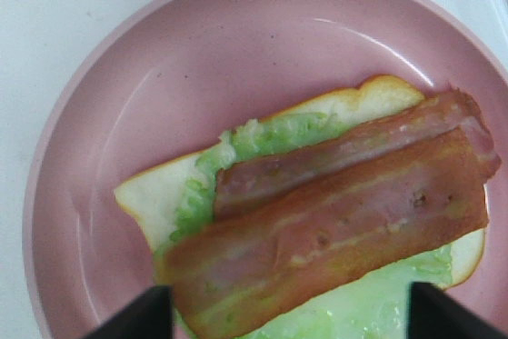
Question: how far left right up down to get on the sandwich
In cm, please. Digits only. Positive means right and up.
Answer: (0.2, 0.1)

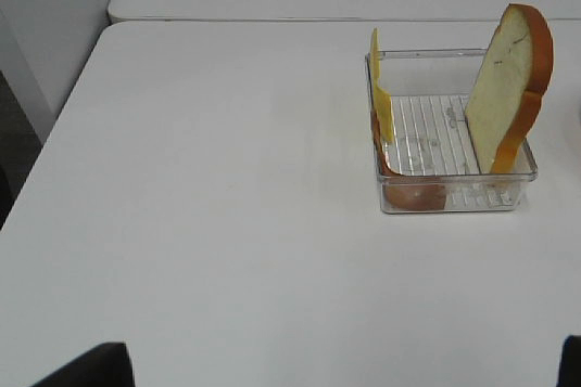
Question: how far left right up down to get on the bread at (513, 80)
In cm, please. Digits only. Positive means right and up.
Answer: (14.4, 3.5)

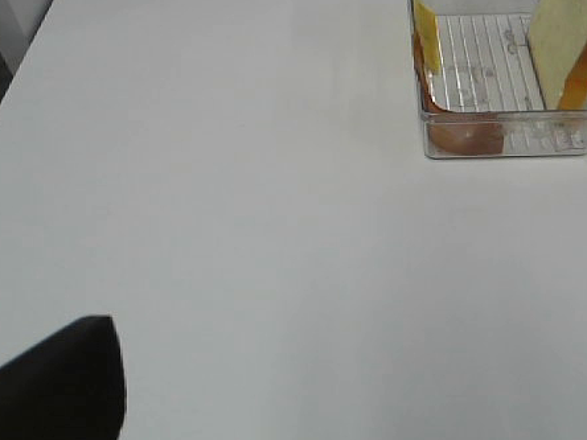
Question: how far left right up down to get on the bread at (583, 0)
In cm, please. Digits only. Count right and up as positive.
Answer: (14.5, 3.2)

